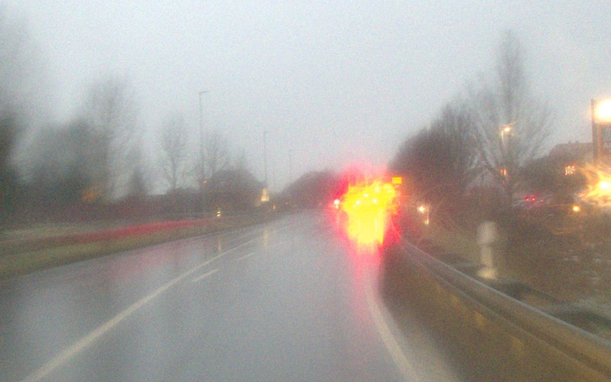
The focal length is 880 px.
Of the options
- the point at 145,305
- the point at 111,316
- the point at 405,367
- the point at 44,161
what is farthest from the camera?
the point at 44,161

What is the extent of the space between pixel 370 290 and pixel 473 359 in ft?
21.6

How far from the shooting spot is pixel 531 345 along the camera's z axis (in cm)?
842

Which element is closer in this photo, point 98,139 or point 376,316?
point 376,316

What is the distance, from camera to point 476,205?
8.41 metres

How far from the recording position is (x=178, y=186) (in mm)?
55785

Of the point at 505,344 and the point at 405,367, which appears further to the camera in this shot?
the point at 505,344

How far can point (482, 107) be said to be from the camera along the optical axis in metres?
24.3

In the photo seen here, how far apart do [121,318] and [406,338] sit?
3.70 meters

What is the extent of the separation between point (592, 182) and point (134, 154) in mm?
46241

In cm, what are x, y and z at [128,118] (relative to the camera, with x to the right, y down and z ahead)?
(-834, -325, 4118)

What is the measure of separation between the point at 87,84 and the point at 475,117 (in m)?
22.1

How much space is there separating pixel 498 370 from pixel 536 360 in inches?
27.6

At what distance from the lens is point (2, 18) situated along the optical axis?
83.2 ft

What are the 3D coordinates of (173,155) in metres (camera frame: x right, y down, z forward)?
(-8.44, -2.18, 55.79)

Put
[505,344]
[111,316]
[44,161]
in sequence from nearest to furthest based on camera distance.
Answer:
[505,344] → [111,316] → [44,161]

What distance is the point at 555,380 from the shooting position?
26.1ft

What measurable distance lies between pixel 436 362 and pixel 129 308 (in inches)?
209

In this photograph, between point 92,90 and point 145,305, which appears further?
point 92,90

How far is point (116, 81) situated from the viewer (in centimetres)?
4097

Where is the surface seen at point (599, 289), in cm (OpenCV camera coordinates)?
(624, 199, 1878)

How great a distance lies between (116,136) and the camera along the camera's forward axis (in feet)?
135

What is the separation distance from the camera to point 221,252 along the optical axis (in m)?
52.6
